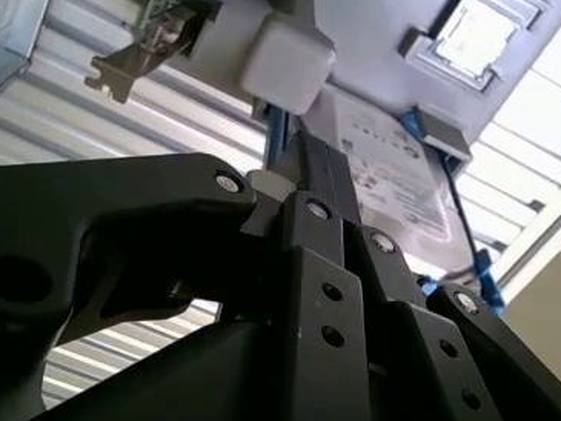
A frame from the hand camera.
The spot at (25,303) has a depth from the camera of 68 millimetres.
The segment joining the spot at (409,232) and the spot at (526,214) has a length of 190 millimetres.
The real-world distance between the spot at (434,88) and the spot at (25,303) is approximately 329 millimetres.
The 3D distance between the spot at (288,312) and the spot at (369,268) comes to 36 millimetres.
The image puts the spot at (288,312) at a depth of 84 millimetres.
